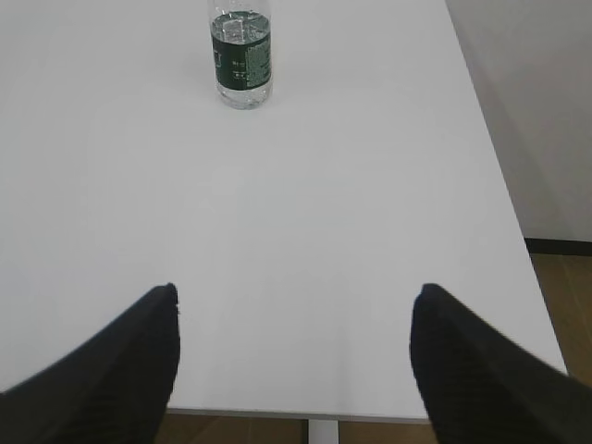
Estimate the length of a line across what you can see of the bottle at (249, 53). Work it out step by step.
Actual size ≈ 5.9 cm
Edge pixels: (213, 55), (270, 53)
Size in pixels = sqrt((270 - 213)^2 + (55 - 53)^2) = 57 px
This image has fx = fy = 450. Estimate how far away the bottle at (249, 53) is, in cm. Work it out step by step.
Depth = focal length * actual size / size in pixels = 450 * 5.9 / 57 = 46.6 cm
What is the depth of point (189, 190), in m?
0.437
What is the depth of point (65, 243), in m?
0.394
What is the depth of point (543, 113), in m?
0.858
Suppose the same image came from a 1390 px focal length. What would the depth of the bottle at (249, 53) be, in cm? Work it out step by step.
Depth = focal length * actual size / size in pixels = 1390 * 5.9 / 57 = 143.9 cm
